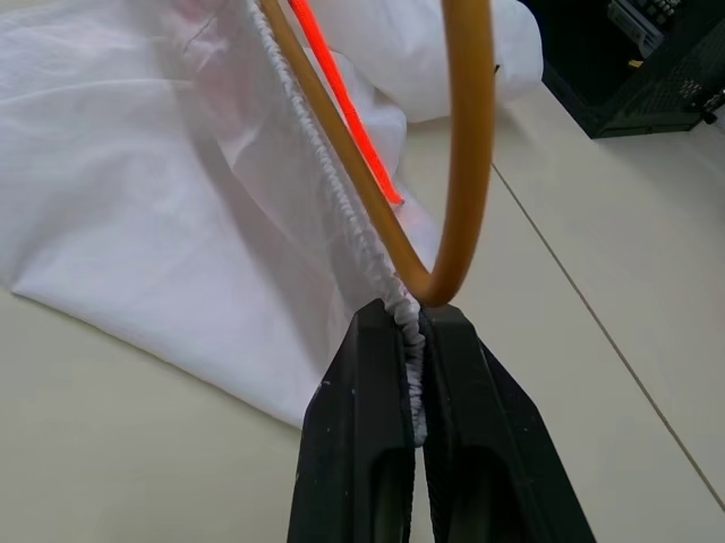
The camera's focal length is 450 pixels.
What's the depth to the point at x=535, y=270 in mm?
The point at x=535, y=270 sits about 257 mm away.
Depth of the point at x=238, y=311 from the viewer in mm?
Somewhere near 179 mm.
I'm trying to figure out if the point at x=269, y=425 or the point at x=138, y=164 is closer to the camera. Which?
That's the point at x=269, y=425.
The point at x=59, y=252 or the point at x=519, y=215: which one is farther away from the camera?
The farther one is the point at x=519, y=215.
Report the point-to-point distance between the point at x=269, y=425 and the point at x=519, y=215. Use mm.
Roughly 202 mm.
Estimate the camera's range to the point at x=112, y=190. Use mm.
About 186 mm from the camera.
